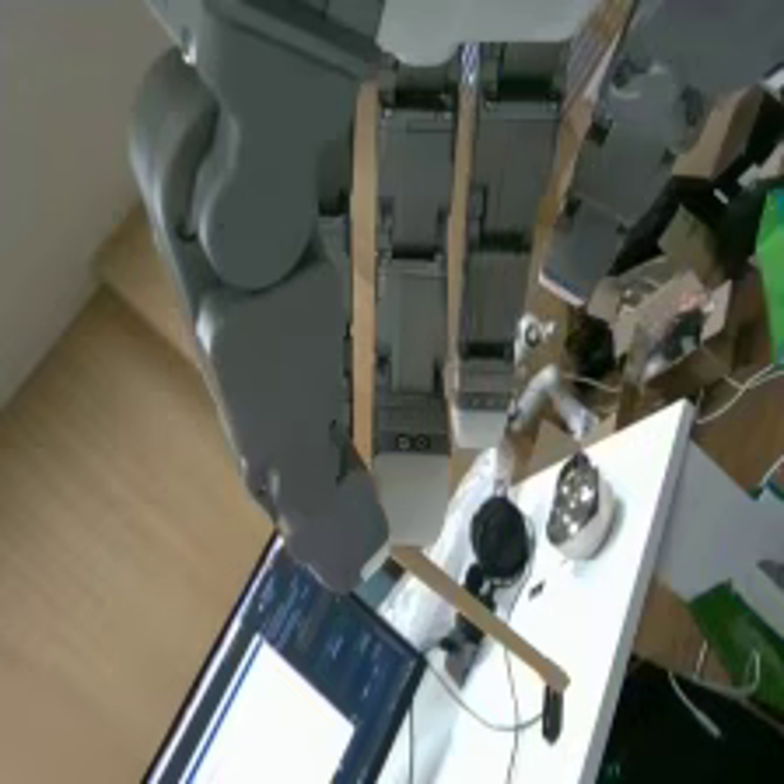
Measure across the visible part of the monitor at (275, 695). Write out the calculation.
Real size ≈ 32.9 cm
Opposite edges: (207, 659), (386, 754)
Size in the image = √((386 − 207)² + (754 − 659)²) = 203 px
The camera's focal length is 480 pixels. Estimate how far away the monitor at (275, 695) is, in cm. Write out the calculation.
Depth = focal length × real size ÷ size in the image = 480 × 32.9 ÷ 203 = 77.8 cm
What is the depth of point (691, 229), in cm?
202.9
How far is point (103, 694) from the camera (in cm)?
219.1
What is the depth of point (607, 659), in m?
0.562
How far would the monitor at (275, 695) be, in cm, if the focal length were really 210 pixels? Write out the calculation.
Depth = focal length × real size ÷ size in the image = 210 × 32.9 ÷ 203 = 34.0 cm
